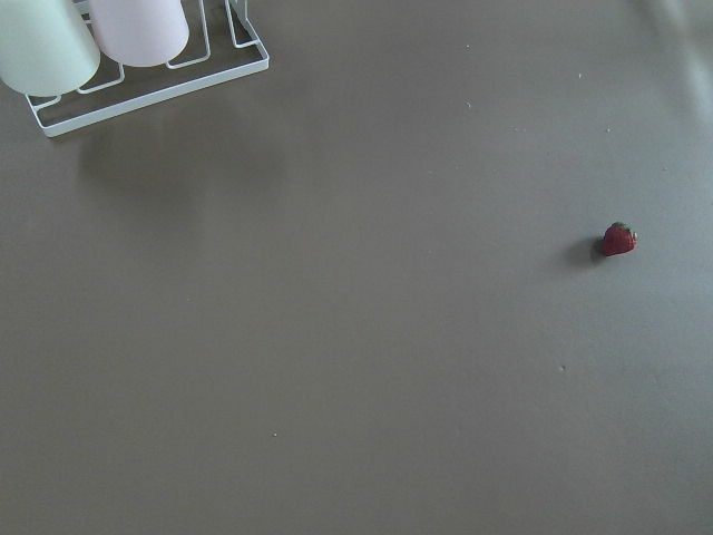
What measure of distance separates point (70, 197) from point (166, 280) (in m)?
0.12

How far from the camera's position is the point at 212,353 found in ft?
1.46

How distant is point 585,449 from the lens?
0.48 metres

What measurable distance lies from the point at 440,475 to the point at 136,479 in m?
0.25

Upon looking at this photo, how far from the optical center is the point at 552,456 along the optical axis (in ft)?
1.54

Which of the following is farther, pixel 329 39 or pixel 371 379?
pixel 329 39

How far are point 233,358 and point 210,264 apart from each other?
8.9 centimetres

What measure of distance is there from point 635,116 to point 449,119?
0.810ft

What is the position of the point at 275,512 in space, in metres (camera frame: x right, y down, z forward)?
(-0.065, 0.192, 0.412)

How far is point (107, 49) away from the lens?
0.42m

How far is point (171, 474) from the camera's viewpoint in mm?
407

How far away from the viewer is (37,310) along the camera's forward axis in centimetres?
42.9

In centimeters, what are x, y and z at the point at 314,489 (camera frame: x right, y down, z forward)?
(-3.5, 17.9, 42.3)

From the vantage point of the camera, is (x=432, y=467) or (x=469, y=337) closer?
(x=432, y=467)

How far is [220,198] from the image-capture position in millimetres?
494

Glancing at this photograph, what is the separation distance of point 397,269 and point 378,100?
0.20 m

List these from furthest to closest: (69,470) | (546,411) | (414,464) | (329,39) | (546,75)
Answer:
(546,75)
(329,39)
(546,411)
(414,464)
(69,470)

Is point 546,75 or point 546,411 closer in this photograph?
point 546,411

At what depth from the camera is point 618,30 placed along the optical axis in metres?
0.68

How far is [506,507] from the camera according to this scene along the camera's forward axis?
44.7cm

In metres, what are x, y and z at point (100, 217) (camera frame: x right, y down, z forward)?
(-0.231, -0.047, 0.466)

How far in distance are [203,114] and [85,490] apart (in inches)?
13.92

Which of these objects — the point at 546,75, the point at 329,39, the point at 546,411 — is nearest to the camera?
the point at 546,411
